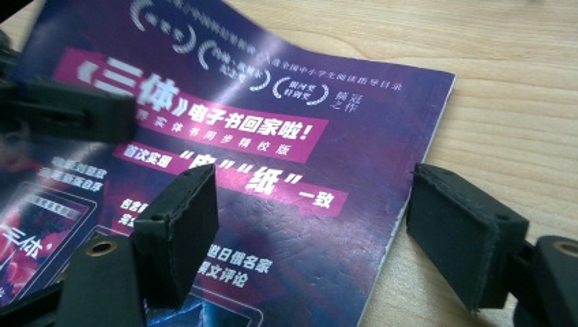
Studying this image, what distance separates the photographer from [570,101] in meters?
0.11

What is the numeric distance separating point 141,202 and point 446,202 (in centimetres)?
10.3

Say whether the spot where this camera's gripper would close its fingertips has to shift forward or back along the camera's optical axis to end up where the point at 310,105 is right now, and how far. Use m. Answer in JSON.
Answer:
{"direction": "forward", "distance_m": 0.023}

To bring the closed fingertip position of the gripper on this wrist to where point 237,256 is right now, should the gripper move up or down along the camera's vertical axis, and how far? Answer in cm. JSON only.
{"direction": "down", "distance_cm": 2.3}

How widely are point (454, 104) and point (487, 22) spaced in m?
0.06

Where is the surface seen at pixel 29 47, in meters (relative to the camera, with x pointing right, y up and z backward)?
(-0.120, 0.054, -0.136)

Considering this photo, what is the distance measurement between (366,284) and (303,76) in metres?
0.10

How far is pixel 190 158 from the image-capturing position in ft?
0.41

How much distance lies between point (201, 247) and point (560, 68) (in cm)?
15.4

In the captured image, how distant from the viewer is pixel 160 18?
5.73 inches

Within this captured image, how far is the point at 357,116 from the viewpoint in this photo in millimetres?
120

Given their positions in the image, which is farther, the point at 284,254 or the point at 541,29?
the point at 541,29

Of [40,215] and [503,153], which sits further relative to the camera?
[40,215]

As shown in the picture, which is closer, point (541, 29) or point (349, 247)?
point (349, 247)

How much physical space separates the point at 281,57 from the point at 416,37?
7.1 cm

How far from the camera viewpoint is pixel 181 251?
65 millimetres

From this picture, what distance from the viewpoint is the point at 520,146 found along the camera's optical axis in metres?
0.11

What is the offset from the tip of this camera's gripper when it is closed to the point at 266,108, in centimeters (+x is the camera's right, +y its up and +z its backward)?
(-1.9, 3.2, -2.8)

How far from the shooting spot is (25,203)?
139mm

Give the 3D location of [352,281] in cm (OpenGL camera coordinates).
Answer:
(1.8, -3.3, -8.2)

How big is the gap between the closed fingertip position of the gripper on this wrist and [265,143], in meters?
0.02

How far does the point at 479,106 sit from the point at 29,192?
207 mm

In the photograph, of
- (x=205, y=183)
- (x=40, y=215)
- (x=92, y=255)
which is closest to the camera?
(x=92, y=255)

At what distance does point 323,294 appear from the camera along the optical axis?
81 millimetres

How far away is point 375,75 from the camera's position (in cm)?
13.7

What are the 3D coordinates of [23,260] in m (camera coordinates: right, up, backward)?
(-0.108, -0.040, -0.120)

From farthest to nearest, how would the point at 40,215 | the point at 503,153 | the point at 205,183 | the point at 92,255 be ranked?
1. the point at 40,215
2. the point at 503,153
3. the point at 205,183
4. the point at 92,255
